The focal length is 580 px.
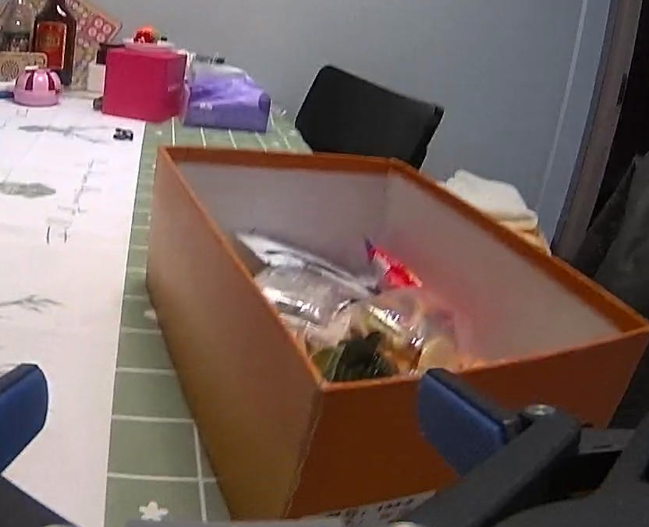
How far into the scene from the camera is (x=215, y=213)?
46.2cm

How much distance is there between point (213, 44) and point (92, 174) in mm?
671

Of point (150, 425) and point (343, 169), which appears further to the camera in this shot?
point (343, 169)

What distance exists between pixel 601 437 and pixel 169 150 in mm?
387

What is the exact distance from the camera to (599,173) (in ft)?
9.37

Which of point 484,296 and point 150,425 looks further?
point 484,296

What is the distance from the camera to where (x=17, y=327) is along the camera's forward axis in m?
0.36

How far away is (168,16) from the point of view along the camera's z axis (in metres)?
1.17

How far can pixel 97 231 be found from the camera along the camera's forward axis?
0.52m

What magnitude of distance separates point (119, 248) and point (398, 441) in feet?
1.21

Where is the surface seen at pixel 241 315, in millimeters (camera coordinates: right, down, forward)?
(-36, 23, 255)

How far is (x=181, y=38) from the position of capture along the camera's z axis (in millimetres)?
1197

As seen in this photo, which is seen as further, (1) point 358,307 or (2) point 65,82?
(2) point 65,82

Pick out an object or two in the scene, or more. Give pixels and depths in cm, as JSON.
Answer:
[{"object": "open orange box", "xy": [245, 329], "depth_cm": 25.0}]

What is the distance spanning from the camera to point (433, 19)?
4.280 feet

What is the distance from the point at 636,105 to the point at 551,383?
2.93 m

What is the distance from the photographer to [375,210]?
1.729ft

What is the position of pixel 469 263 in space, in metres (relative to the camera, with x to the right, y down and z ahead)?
(0.108, 0.001, 0.427)
